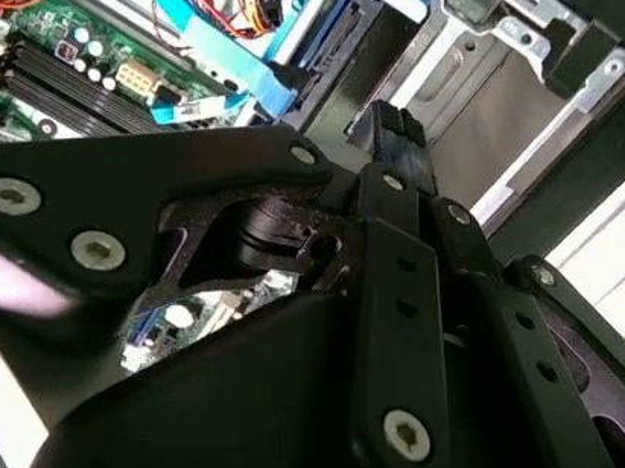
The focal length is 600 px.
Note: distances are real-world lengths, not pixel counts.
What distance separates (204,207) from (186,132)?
15 mm

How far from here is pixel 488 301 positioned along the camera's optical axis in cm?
9.7

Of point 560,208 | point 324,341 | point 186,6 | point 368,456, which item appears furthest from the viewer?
point 560,208

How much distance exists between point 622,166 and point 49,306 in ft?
0.51

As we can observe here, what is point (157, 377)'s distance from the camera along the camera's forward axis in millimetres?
70

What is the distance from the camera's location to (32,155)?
0.270 ft

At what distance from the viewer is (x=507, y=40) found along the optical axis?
0.17 m

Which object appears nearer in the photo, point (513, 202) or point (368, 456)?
point (368, 456)

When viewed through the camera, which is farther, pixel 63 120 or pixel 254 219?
pixel 63 120

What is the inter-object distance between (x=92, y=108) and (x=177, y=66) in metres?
0.06

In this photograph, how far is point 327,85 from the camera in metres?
0.19

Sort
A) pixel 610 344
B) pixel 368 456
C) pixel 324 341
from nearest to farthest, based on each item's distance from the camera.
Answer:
pixel 368 456
pixel 324 341
pixel 610 344

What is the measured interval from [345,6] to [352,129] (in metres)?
0.04

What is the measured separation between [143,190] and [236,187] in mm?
18

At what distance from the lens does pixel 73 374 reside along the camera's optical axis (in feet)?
0.24

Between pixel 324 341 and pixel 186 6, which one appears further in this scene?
pixel 186 6

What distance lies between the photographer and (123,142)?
9.4cm

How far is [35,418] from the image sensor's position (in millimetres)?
69

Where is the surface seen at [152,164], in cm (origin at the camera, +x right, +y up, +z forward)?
(-2.4, 1.1, 9.2)

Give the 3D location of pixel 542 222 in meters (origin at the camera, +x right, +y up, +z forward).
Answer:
(0.070, 0.004, 0.179)

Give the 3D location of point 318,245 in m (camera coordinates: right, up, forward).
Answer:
(0.001, -0.002, 0.115)

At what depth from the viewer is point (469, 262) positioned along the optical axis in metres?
0.11
